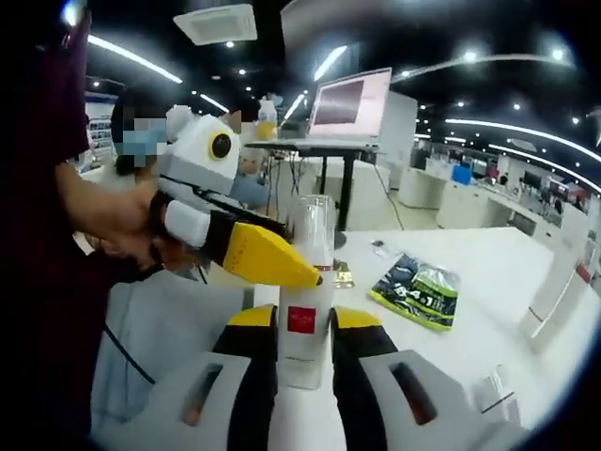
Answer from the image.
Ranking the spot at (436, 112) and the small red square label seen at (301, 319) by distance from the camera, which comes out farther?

the spot at (436, 112)

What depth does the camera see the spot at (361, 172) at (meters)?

around 1.788 meters

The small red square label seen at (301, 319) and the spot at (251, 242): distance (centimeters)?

around 4.8 centimeters

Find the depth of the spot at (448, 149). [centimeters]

around 420.5 centimeters

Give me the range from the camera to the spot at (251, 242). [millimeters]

around 86 millimeters

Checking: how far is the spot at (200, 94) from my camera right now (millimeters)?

around 3965 millimeters

